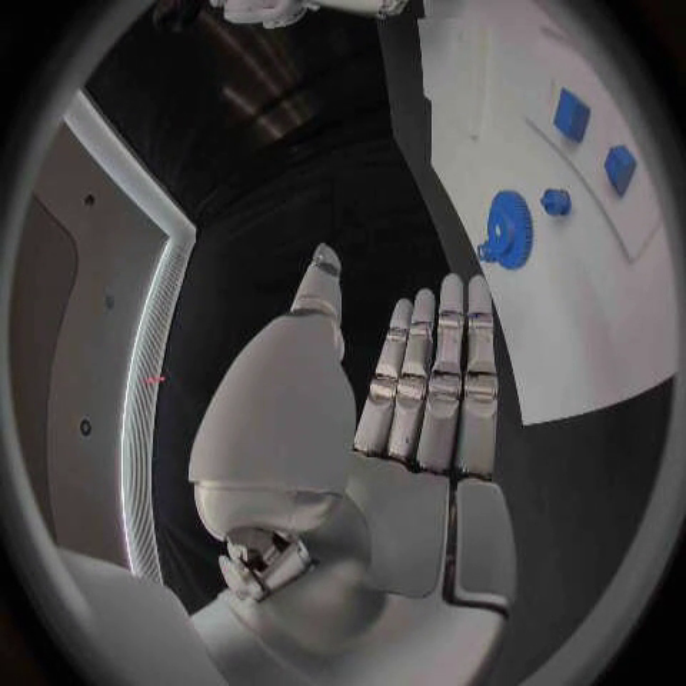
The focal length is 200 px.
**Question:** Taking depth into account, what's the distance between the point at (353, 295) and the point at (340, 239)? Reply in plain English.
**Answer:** From the point at (353, 295) to the point at (340, 239) it is 25.3 cm.

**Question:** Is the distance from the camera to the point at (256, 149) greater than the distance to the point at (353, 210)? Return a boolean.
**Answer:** true

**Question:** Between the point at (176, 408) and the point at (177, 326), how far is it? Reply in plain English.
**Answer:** A straight line from the point at (177, 326) to the point at (176, 408) would be 48.2 cm long.

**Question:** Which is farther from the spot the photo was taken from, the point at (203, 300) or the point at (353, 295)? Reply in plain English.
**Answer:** Between the point at (203, 300) and the point at (353, 295), the one lying at greater depth is the point at (203, 300).

